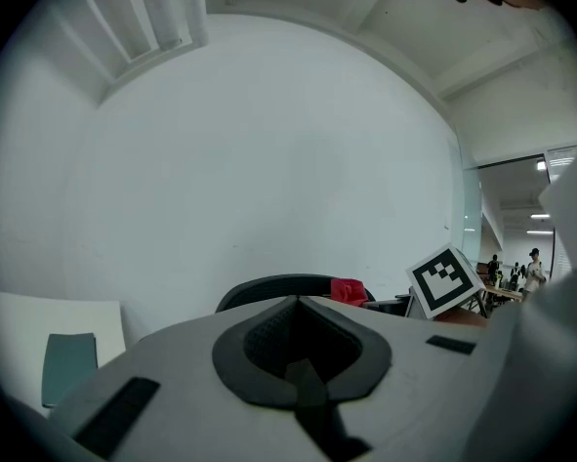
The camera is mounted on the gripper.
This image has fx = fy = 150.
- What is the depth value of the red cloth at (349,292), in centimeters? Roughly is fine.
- 22 cm
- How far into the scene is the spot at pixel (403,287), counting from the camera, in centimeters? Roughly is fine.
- 67 cm
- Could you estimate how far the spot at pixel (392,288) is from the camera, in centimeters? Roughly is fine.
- 65 cm
